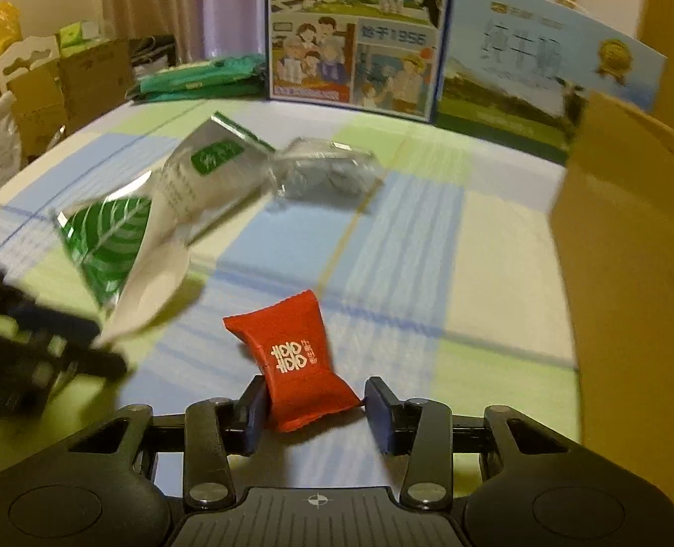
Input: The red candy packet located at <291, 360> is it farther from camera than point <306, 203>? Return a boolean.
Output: false
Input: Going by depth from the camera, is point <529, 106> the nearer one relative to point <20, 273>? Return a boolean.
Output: false
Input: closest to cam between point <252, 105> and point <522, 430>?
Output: point <522, 430>
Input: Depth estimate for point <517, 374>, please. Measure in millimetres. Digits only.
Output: 180
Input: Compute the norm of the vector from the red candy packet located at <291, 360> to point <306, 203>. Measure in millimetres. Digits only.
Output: 164
